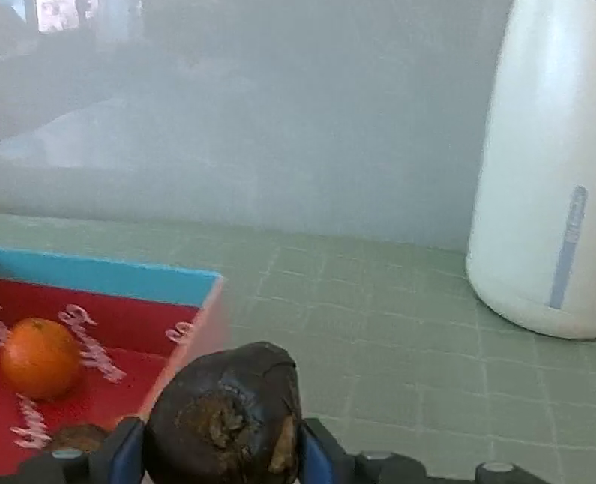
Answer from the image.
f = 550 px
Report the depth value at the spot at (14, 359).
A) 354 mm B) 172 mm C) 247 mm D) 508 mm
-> C
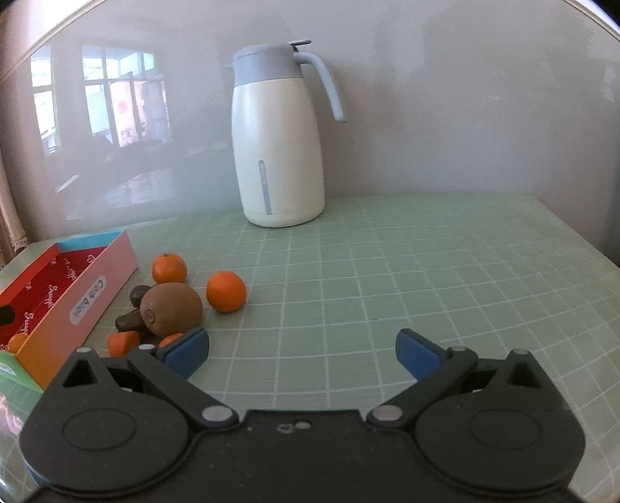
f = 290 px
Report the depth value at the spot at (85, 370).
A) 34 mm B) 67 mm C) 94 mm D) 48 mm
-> B
